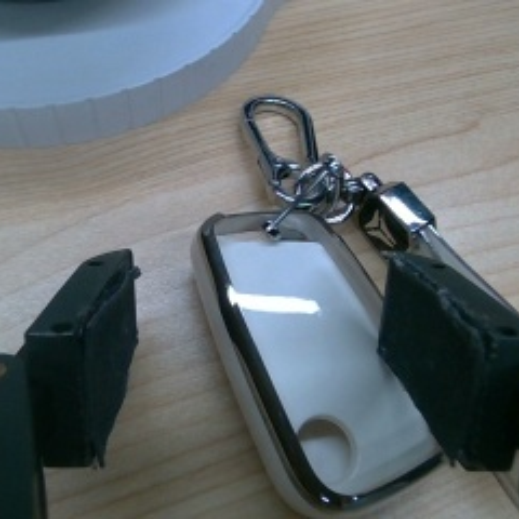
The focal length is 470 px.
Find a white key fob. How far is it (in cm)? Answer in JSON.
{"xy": [293, 299], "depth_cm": 10.7}
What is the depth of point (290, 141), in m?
0.143
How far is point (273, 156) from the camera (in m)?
0.132
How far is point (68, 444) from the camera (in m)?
0.069
